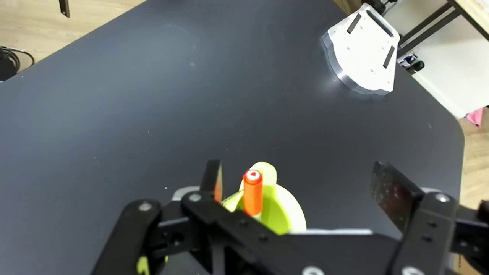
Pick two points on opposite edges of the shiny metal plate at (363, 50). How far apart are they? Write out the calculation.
Physical size ≈ 19.1 cm
Opposite edges: (343, 19), (392, 90)
Apparent size = √((392 - 343)² + (90 - 19)²) = 86 px
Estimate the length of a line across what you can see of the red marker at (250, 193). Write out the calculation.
Physical size ≈ 1.8 cm
Opposite edges: (243, 193), (262, 193)
Apparent size = 262 - 243 = 19 px
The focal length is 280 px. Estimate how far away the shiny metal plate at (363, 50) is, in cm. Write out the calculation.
Distance from the camera = focal length × physical size / apparent size = 280 × 19.1 / 86 = 62.2 cm
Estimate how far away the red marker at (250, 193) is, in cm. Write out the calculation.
Distance from the camera = focal length × physical size / apparent size = 280 × 1.8 / 19 = 26.5 cm
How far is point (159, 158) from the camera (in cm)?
34.9
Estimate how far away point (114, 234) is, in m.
0.094
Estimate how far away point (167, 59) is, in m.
0.410
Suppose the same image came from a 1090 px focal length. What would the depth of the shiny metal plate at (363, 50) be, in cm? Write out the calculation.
Distance from the camera = focal length × physical size / apparent size = 1090 × 19.1 / 86 = 242.1 cm
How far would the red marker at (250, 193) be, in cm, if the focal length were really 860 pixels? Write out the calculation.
Distance from the camera = focal length × physical size / apparent size = 860 × 1.8 / 19 = 81.5 cm
